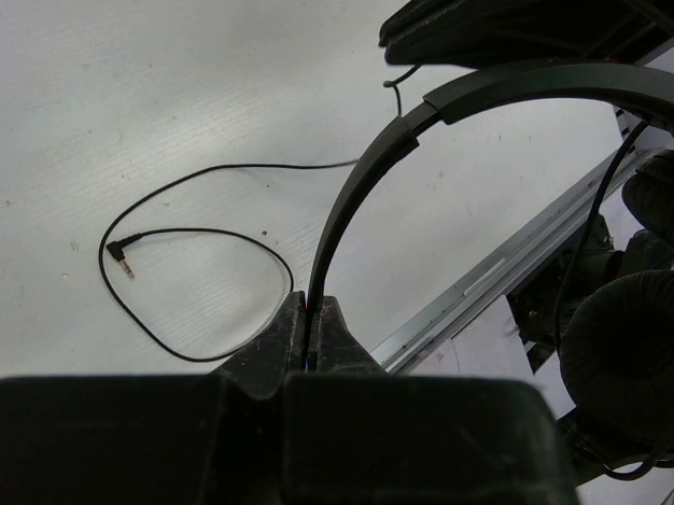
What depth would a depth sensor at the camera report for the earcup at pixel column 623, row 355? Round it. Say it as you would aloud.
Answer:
sixteen centimetres
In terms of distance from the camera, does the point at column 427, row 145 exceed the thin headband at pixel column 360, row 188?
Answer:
yes
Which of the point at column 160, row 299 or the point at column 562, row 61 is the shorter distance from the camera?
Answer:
the point at column 562, row 61
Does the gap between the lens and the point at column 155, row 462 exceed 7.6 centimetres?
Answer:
no
